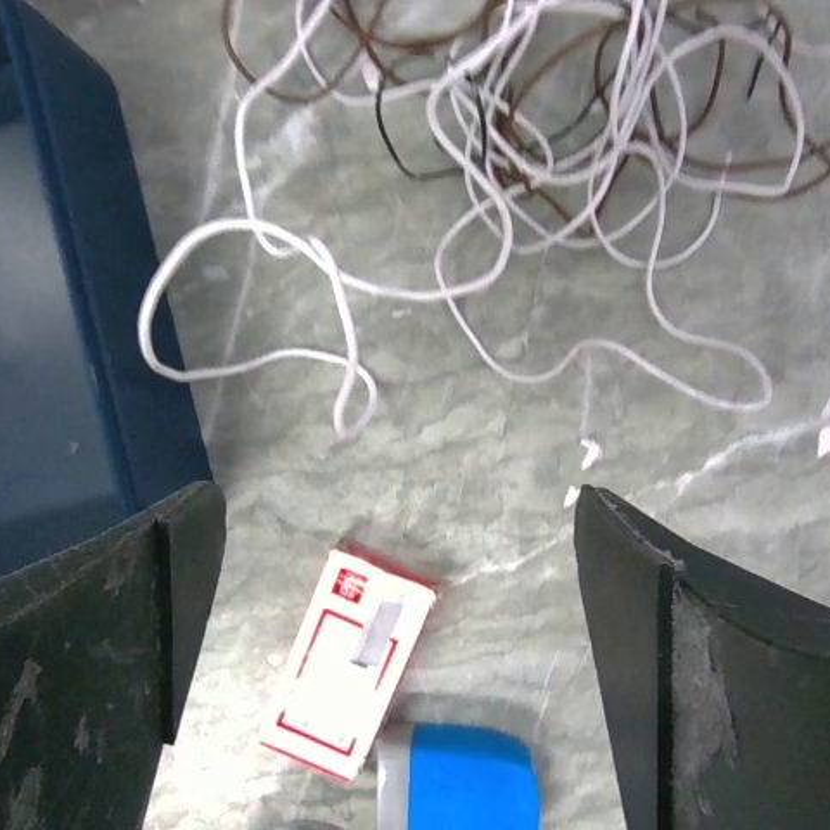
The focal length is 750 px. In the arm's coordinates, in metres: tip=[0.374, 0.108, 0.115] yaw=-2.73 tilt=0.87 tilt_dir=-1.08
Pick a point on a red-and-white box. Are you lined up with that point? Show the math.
Red-and-white box: at (374, 597)
Spot straight below the gripper: (440, 466)
Error right in the image ≈ -0.020 m
Error up in the image ≈ -0.041 m
Image right, in the arm's axes = (cos(yaw), sin(yaw)) = (cos(-2.73), sin(-2.73)) = (-0.916, -0.400)
Image up, in the arm's axes = (-sin(yaw), cos(yaw)) = (0.400, -0.916)
Move = error right × image right + error up × image up = -0.020 × (-0.916, -0.400) + (-0.041) × (0.400, -0.916) = (0.002, 0.046) m
New position = tip + move = (0.374, 0.108) + (0.002, 0.046) = (0.376, 0.154) m
Length of the move = √(0.002² + 0.046²) = 0.046 m
Lined up (within 0.02 m)? 0.046 ≥ 0.02, so no
